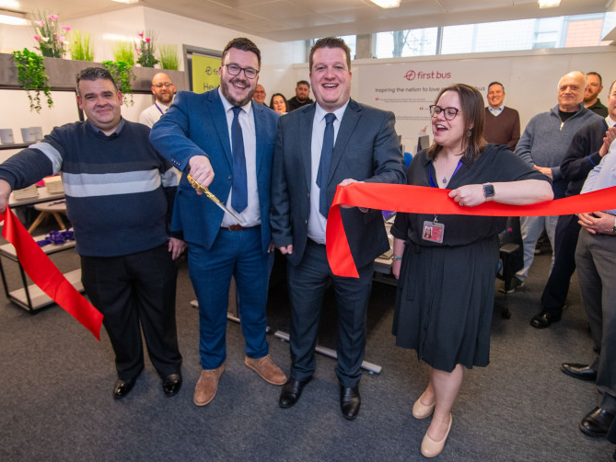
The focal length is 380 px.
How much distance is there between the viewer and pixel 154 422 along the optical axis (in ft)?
6.89

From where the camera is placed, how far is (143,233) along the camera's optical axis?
207 centimetres

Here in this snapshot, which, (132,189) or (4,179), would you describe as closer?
(4,179)

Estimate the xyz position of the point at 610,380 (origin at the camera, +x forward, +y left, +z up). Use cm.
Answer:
(207, -158, -78)

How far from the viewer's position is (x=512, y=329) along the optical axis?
123 inches

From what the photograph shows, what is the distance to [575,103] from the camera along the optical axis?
353 centimetres

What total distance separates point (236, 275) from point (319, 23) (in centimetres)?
586

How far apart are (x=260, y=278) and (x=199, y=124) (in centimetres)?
92

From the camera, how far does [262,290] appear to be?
230cm

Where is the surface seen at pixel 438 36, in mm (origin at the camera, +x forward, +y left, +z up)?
(7541, -2530, 3781)

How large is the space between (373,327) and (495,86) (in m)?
4.04

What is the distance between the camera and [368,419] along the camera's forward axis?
215 centimetres

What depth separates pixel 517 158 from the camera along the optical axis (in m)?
1.60

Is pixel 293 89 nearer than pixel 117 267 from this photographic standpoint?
No

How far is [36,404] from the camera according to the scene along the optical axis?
2221mm

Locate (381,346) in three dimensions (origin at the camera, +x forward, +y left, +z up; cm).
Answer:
(286, -54, -86)

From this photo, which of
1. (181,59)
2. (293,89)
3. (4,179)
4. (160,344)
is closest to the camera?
(4,179)

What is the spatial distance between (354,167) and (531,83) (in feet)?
19.2

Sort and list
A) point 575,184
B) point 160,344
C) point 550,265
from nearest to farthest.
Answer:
point 160,344, point 575,184, point 550,265

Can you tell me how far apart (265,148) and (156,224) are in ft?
2.46

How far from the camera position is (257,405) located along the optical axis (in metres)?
2.24

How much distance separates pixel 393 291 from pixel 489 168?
2354 millimetres

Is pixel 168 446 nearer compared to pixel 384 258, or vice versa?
pixel 168 446
